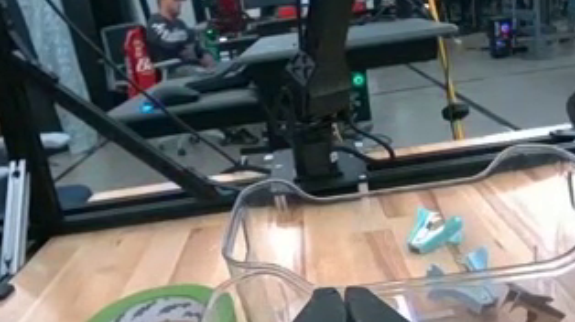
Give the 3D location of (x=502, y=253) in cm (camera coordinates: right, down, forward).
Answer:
(19.6, 8.4, 53.4)

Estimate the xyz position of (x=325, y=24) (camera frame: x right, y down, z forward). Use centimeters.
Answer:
(4.1, -14.7, 66.4)

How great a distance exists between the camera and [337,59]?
699mm

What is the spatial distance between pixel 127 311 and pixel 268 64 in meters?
0.78

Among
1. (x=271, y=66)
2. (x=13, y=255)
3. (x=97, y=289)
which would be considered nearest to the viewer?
(x=97, y=289)

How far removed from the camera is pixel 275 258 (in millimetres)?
603

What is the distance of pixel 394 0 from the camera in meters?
1.49

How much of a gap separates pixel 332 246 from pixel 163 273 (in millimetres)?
176

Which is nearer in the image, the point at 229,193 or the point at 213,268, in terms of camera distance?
the point at 213,268

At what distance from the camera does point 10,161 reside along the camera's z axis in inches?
29.29

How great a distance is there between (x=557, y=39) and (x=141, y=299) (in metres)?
5.18

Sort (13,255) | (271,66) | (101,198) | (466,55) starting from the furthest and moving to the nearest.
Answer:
(466,55) > (271,66) > (101,198) > (13,255)

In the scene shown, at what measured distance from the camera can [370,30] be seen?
1.31 m

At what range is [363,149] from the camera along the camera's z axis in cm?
85.7

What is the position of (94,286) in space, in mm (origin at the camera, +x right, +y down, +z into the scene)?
(-199, 130, 606)

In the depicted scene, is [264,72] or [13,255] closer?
[13,255]

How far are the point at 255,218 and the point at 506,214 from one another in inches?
11.41

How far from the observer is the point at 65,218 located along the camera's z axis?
2.588 feet

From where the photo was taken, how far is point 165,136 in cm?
122.0

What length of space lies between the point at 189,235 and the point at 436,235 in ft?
0.96

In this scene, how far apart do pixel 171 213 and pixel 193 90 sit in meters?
0.60

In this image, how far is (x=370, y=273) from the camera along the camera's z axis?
1.770ft
